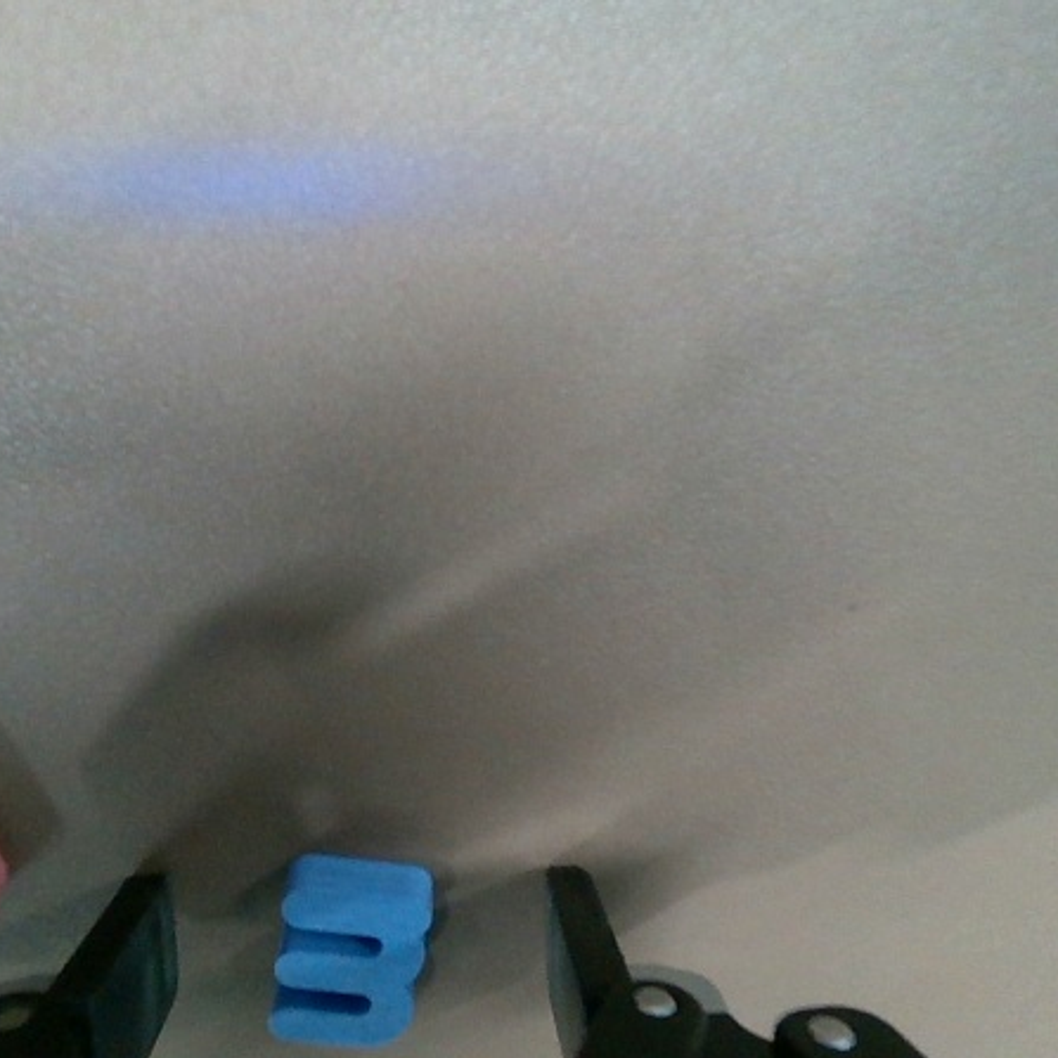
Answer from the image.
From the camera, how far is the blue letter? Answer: 14.8 cm
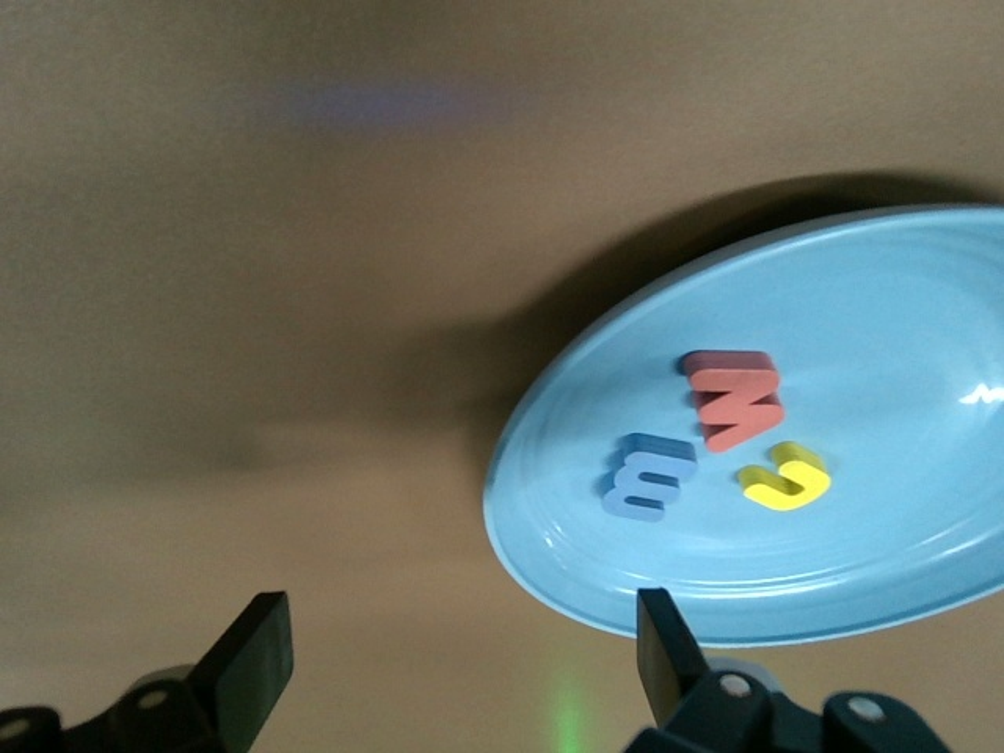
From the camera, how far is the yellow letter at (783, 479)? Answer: 20.5 cm
